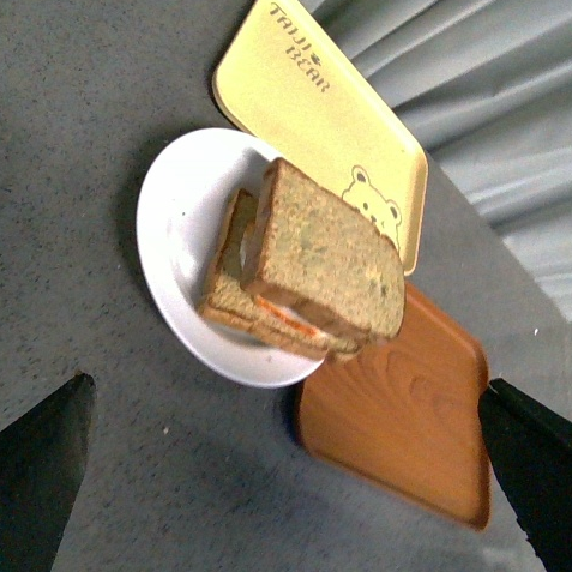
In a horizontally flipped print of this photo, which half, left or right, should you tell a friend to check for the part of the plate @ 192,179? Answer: right
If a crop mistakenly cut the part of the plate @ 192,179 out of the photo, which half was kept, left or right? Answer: right
